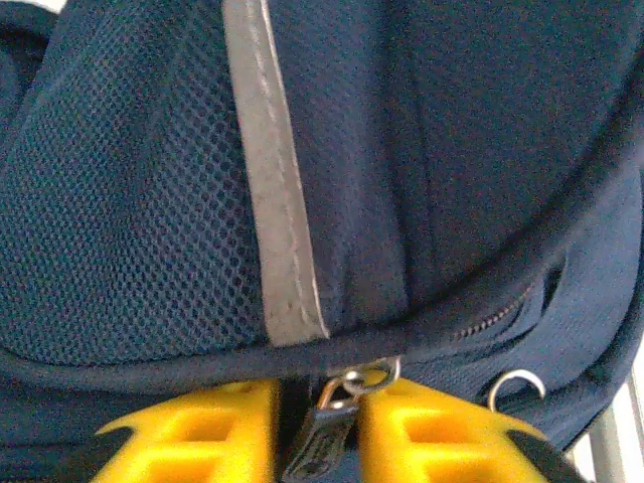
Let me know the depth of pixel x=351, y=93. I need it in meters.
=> around 0.071 meters
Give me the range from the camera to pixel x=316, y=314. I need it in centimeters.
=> around 6.9 centimeters
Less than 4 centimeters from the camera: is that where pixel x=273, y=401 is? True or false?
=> false
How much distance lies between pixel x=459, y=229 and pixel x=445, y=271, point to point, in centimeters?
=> around 0.8 centimeters
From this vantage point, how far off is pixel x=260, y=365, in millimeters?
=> around 70 millimeters
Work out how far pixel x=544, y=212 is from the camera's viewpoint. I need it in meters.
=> around 0.067 meters
